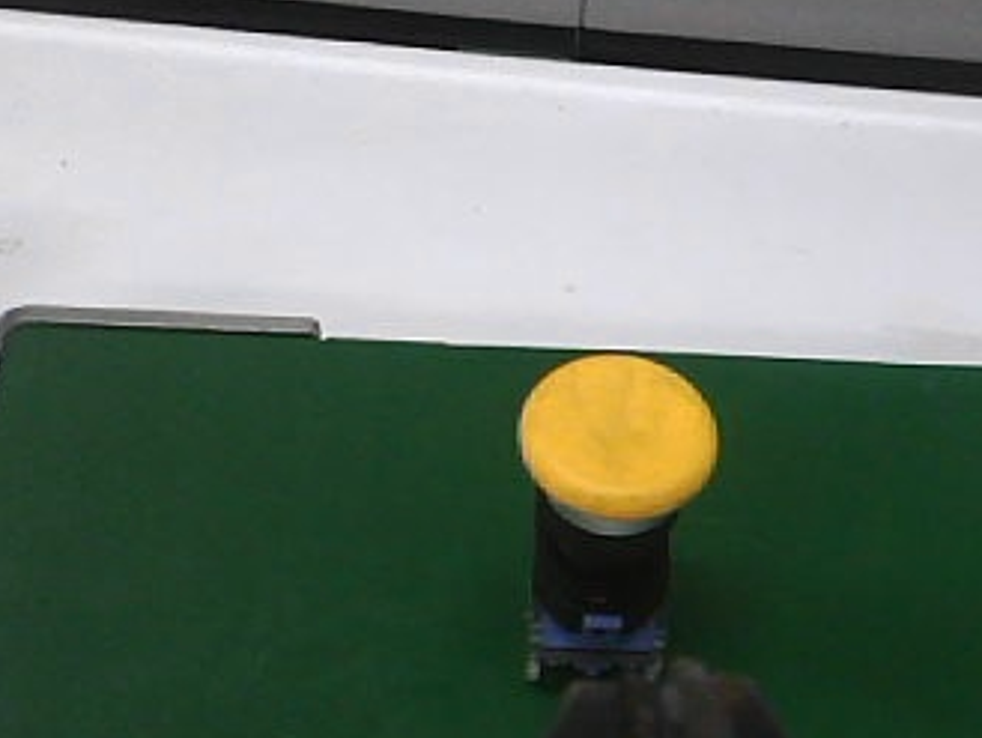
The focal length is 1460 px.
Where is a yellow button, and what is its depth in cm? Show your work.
Pixel: (616, 431)
Opposite edges: (520, 437), (717, 437)
Apparent size = 717 - 520 = 197 px
Physical size ≈ 3.7 cm
Distance = focal length · physical size / apparent size = 1460 · 3.7 / 197 = 27.4 cm
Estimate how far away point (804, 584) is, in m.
0.349
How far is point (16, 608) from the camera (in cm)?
32.3
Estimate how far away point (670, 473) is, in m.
0.267
